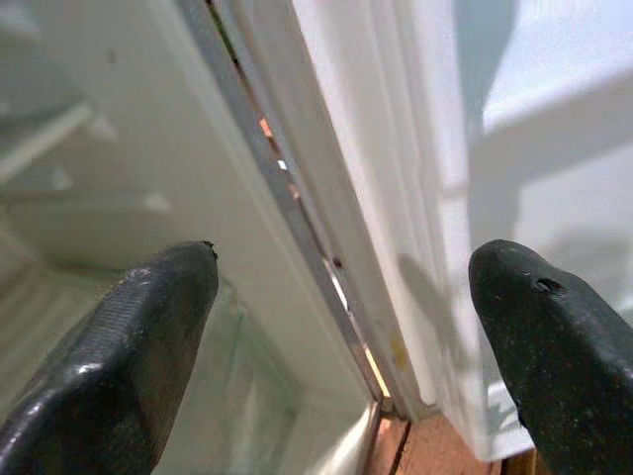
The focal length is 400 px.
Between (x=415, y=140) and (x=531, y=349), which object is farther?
(x=415, y=140)

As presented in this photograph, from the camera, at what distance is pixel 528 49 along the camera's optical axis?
15.7 cm

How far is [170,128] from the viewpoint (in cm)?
25.0

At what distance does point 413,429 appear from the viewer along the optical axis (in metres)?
0.510

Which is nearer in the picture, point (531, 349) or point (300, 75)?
point (531, 349)

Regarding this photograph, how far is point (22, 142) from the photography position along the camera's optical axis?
0.783 feet

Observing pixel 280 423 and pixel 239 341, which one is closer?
pixel 239 341

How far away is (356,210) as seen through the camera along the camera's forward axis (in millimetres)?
259

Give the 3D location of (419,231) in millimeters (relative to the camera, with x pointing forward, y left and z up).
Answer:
(199, -49, 5)

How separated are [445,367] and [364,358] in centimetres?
13.5

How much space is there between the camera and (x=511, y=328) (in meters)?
0.080

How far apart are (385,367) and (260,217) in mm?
215

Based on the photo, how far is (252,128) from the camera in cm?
24.5

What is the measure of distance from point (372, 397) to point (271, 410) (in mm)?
122

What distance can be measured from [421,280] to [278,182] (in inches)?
4.52

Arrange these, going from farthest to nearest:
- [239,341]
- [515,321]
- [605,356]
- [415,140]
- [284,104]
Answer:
1. [239,341]
2. [284,104]
3. [415,140]
4. [515,321]
5. [605,356]

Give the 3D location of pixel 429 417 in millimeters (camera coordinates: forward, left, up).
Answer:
(478, -129, -212)

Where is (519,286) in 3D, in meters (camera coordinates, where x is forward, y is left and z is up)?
(0.076, -0.038, -0.009)

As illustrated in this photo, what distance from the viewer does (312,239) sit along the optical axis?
0.305 meters

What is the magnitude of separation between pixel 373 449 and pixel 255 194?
389 millimetres

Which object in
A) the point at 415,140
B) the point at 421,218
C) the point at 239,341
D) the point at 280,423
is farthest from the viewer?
the point at 280,423

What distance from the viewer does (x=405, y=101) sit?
5.73 inches

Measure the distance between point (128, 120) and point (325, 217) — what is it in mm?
143
